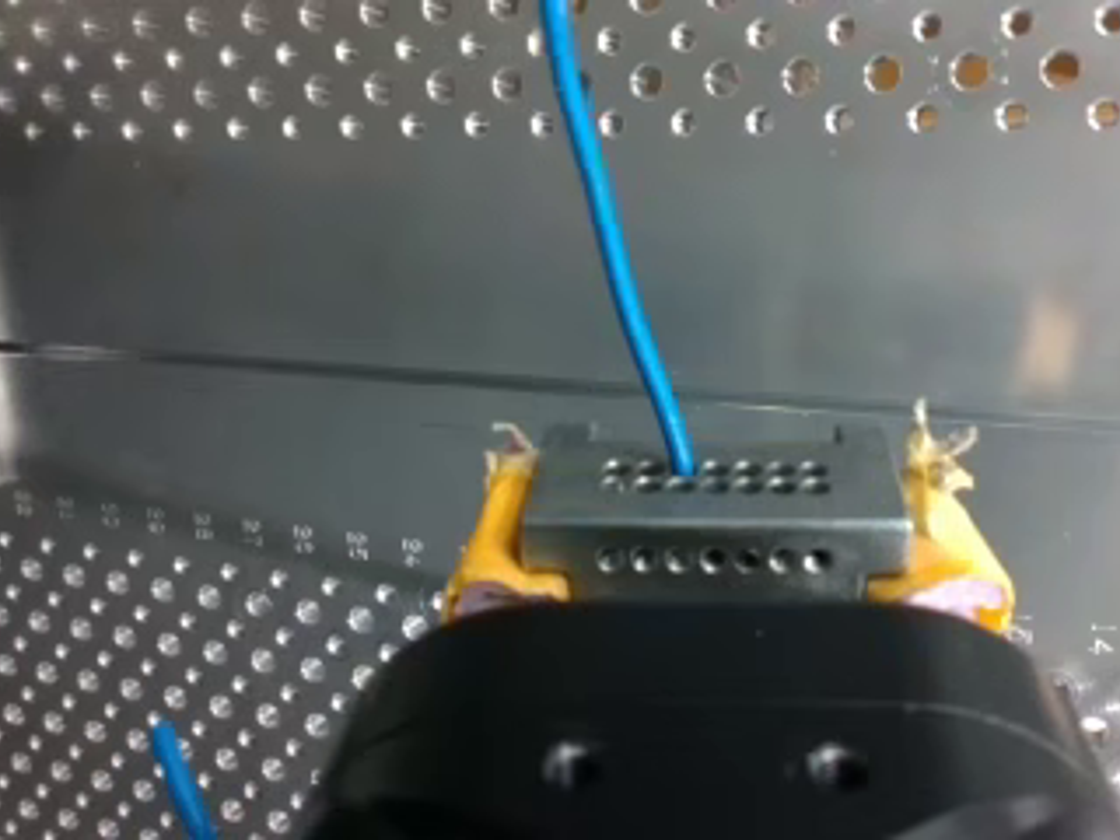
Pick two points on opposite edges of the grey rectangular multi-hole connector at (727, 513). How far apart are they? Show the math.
Real size ~ 4.1 cm
Edges: (526, 511), (904, 516)
Size in pixels = sqrt((904 - 526)**2 + (516 - 511)**2) = 378 px
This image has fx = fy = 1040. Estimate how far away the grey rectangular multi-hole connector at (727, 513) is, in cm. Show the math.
Distance = focal length * real size / size in pixels = 1040 * 4.1 / 378 = 11.3 cm
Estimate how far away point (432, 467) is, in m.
0.314
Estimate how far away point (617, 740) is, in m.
0.074
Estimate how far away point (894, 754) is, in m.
0.073
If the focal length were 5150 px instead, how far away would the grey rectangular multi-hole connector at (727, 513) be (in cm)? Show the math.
Distance = focal length * real size / size in pixels = 5150 * 4.1 / 378 = 55.9 cm
